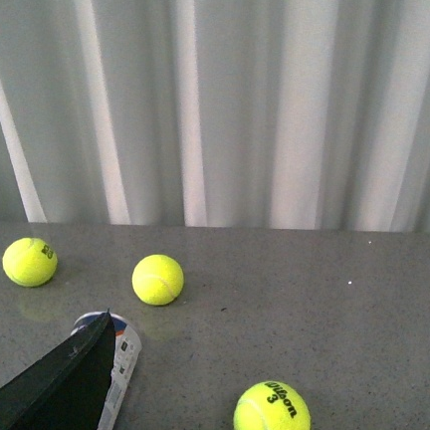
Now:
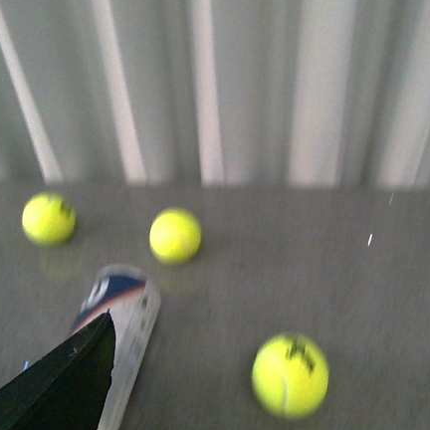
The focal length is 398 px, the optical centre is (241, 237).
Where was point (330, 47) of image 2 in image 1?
[308, 100]
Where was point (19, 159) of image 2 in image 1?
[2, 201]
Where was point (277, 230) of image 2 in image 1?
[259, 273]
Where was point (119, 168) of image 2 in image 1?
[103, 211]
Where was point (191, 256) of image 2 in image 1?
[173, 299]
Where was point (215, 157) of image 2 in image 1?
[198, 201]
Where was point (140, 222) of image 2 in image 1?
[123, 265]
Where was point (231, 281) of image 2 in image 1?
[213, 324]
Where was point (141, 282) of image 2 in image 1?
[122, 326]
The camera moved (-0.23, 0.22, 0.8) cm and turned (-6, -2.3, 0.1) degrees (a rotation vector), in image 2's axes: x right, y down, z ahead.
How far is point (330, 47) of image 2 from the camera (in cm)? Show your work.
In image 1: (308, 100)
Lens distortion: small
Corrected for the turn = (308, 100) rotated by (6, 2.3, -0.1) degrees = (328, 50)
Parallax in y = 50 - 47 = 3 px, too small to triangulate
Estimated depth ~ 57.4 cm
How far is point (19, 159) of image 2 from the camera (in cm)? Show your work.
In image 1: (2, 201)
Lens distortion: small
Corrected for the turn = (2, 201) rotated by (6, 2.3, -0.1) degrees = (20, 160)
Parallax in x = 20 - 19 = 1 px, too small to triangulate
Estimated depth ~ 73.9 cm
